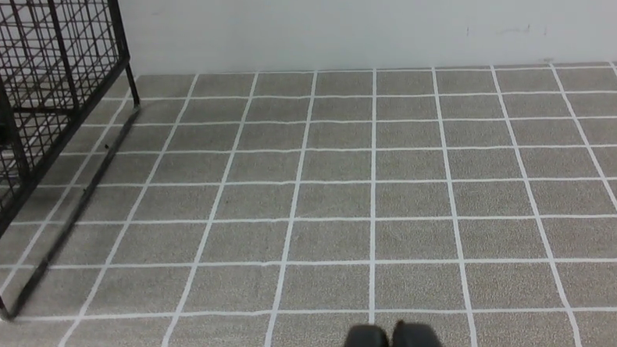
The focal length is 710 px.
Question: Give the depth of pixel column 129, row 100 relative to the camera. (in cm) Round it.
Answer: ~58 cm

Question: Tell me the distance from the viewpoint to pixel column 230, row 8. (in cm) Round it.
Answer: ~57 cm

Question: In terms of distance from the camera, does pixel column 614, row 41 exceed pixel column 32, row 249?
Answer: Yes

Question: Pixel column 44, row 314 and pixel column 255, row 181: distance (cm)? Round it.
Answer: ~15 cm

